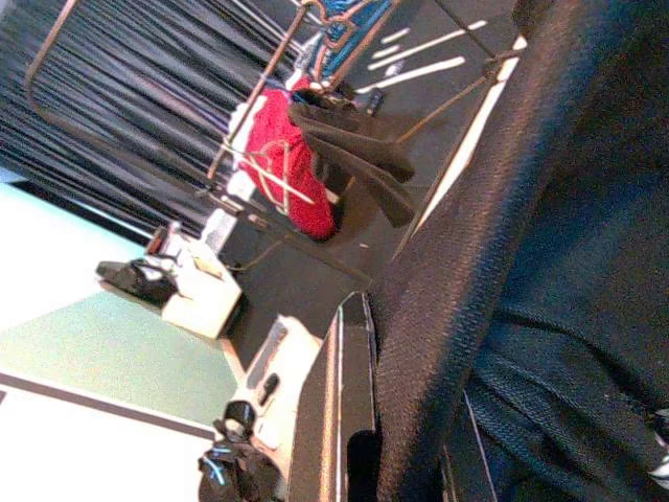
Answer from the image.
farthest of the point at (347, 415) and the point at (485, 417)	the point at (485, 417)
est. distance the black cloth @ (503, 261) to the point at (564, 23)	39 millimeters
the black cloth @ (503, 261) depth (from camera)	64 millimeters
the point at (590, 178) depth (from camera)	101 millimeters
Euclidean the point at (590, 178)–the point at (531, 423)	58 millimeters
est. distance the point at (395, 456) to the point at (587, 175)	80 millimeters
